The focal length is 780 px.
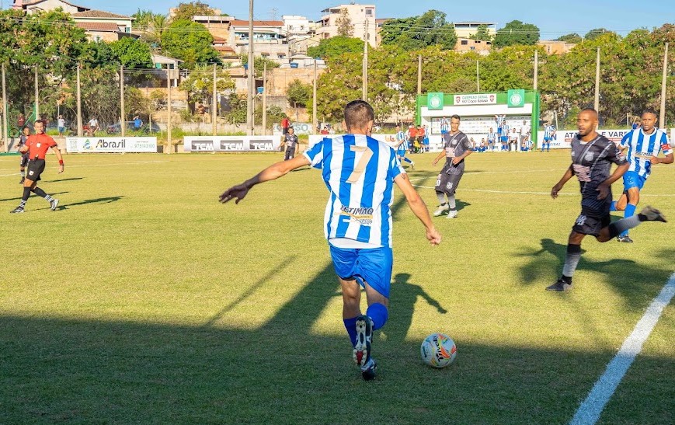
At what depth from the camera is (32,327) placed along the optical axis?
718 centimetres

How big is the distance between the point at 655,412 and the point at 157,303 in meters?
5.05

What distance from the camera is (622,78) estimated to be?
6788 centimetres

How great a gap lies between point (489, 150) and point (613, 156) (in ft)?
139

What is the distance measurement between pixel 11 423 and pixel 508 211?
12.8 m

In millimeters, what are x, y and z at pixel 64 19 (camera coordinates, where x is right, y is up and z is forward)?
(-24646, 17413, 70938)

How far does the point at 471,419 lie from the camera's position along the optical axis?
4.80 m

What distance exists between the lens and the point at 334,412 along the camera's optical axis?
16.3 feet

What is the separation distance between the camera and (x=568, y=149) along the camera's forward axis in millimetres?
50594

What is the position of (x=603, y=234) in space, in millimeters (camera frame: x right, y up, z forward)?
(2848, -233, 8414)

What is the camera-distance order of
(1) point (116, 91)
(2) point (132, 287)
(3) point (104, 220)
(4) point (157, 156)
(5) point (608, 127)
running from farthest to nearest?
(1) point (116, 91) > (5) point (608, 127) > (4) point (157, 156) > (3) point (104, 220) > (2) point (132, 287)

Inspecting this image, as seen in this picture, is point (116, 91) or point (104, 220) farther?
point (116, 91)

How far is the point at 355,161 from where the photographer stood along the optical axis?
567 centimetres

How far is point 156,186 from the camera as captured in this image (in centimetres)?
2344

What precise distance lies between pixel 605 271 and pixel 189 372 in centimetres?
597

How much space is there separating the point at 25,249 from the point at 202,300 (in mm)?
4860

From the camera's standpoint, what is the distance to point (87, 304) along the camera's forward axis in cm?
811

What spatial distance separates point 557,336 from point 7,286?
6.19m

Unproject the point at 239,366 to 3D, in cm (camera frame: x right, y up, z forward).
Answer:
(-74, -116, 593)

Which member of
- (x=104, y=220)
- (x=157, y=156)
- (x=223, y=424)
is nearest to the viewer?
(x=223, y=424)

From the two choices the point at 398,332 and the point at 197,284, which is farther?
the point at 197,284

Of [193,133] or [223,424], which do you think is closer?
[223,424]

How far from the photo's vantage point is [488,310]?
7.71 m
